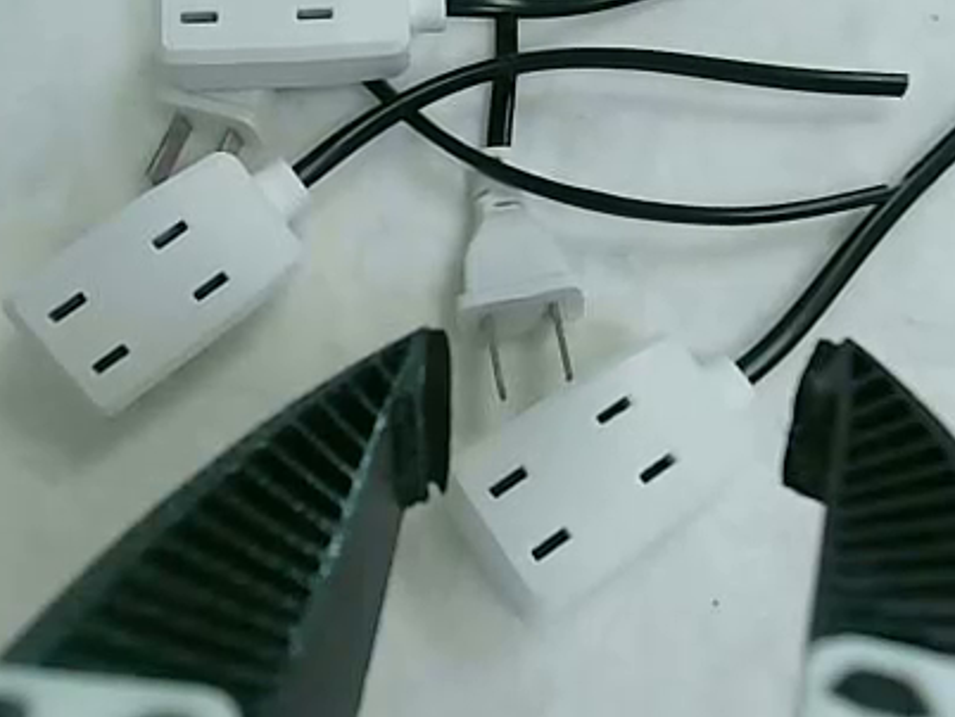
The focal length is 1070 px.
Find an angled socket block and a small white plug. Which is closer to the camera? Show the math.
Angled socket block: at (602, 473), depth ≈ 17.9 cm
Small white plug: at (516, 274), depth ≈ 20.4 cm
Comparison: 17.9 < 20.4
Closer to the camera: angled socket block
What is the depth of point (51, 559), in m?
0.202
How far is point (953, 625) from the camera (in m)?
0.083
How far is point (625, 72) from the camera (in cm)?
23.1
